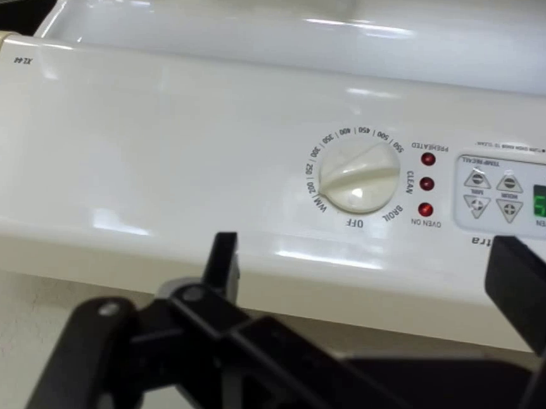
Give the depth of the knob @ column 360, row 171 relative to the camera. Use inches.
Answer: 12.0 in.
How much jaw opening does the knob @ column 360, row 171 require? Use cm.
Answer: Probably around 5.1 cm.
